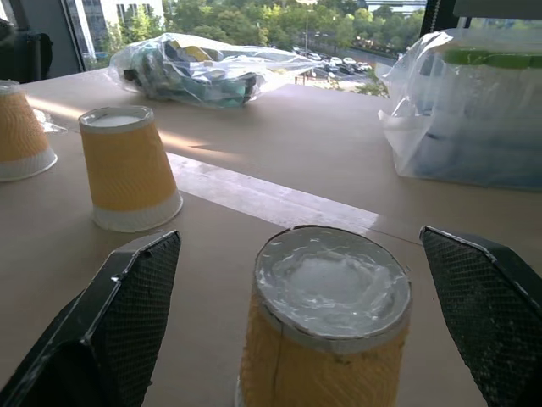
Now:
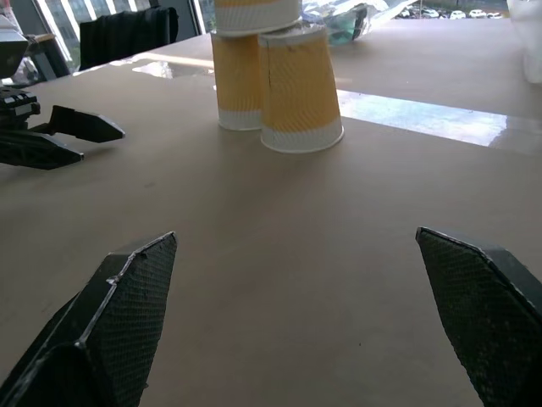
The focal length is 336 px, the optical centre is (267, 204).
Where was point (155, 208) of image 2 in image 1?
out of view
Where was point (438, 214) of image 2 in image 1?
hidden
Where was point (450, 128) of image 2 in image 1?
hidden
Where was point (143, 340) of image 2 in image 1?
on the gripper
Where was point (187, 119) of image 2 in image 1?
[45, 201]
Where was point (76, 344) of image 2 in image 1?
on the gripper
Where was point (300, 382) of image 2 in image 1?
out of view
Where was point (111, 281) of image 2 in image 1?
on the gripper
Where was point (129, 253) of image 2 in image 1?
on the gripper
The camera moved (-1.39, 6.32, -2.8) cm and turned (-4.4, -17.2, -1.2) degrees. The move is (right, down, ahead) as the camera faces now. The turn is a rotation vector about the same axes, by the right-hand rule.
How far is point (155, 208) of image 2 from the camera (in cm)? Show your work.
In image 1: out of view, so can't triangulate
Estimated depth ≈ 23.8 cm
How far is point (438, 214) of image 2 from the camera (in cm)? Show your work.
In image 1: hidden, so can't triangulate
Estimated depth ≈ 18.5 cm
